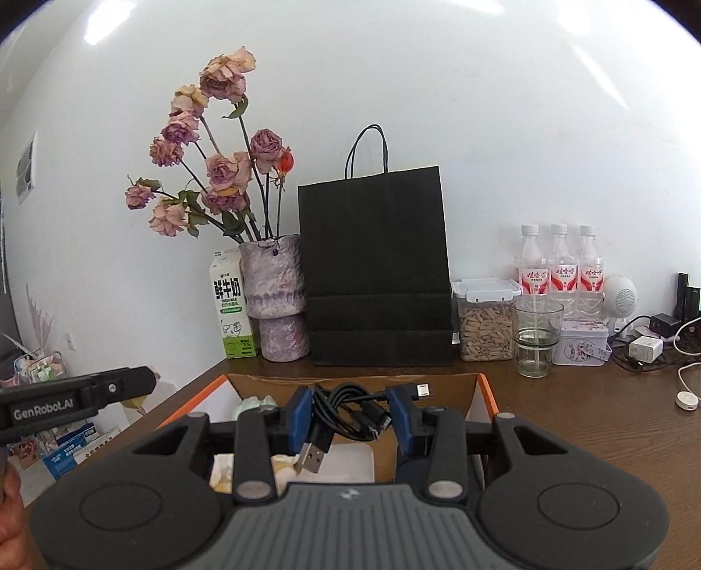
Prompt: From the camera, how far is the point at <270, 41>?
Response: 21.5 inches

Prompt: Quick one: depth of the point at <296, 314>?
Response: 24.4 inches

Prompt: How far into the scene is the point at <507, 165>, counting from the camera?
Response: 20.1 inches

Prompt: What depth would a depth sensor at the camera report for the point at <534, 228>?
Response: 19.5 inches

